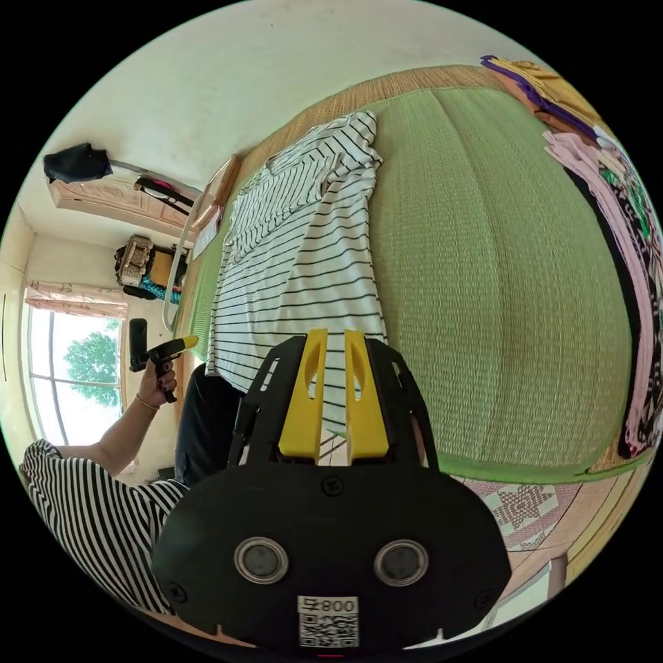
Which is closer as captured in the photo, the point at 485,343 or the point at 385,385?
the point at 385,385

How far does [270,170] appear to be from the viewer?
0.497 metres

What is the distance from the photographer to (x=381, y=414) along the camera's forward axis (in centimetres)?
7.2

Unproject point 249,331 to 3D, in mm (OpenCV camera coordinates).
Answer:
(-195, -12, 420)

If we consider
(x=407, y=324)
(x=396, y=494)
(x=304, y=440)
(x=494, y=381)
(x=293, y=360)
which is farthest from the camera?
(x=407, y=324)

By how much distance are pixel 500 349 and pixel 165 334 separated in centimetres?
369.5

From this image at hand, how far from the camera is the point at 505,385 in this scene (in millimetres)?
155

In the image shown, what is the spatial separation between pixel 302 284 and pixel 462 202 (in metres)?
0.289

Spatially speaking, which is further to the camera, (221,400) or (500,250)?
(221,400)

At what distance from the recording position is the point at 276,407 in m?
0.072

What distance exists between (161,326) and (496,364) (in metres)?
3.689

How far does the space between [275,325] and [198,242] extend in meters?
0.983

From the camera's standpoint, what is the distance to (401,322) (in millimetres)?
235

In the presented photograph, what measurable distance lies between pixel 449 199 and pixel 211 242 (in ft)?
3.140

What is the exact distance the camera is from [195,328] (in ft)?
2.305

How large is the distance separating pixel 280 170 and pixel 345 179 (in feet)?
1.055

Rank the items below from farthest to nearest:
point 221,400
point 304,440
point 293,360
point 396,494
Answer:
point 221,400 > point 293,360 > point 304,440 > point 396,494

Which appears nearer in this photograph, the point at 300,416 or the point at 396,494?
the point at 396,494

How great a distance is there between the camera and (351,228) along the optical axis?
290 mm

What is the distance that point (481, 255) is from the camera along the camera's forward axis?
18.2 centimetres

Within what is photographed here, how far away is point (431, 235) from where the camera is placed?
0.220m

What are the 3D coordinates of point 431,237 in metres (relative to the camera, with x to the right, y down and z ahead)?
(0.130, -0.133, 0.220)

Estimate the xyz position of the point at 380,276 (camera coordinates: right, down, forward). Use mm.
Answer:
(64, -85, 260)
